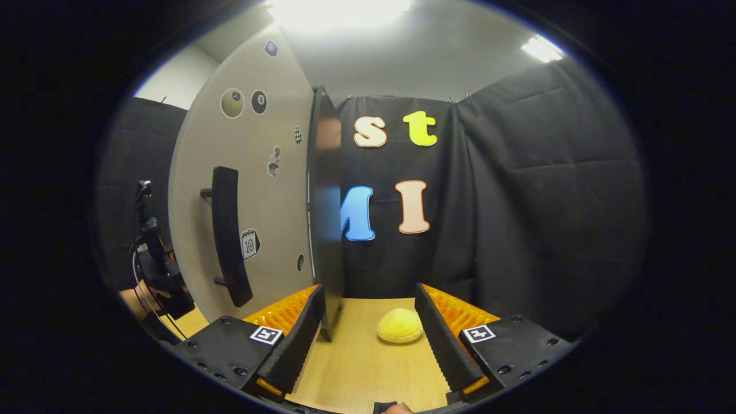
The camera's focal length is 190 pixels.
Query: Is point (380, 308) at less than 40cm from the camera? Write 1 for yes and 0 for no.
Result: 0
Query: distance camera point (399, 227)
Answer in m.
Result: 0.880m
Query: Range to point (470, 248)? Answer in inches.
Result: 31.7in
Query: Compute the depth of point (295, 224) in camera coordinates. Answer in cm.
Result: 36.1cm
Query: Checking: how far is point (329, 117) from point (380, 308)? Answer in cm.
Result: 85.7cm
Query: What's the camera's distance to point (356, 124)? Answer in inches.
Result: 36.9in
